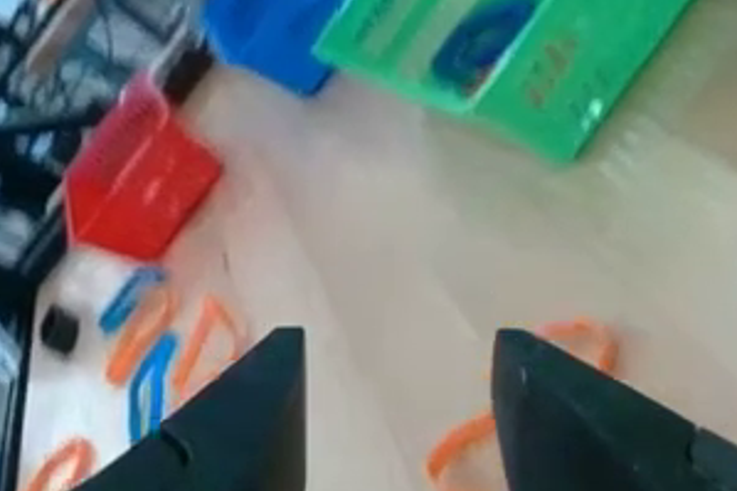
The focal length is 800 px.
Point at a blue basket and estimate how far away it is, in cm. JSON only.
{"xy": [264, 43], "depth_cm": 46.8}
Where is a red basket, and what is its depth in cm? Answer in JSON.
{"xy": [144, 173], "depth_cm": 52.8}
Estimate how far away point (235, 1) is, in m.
0.593
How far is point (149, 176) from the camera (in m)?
0.531
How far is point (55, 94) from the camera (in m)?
2.063
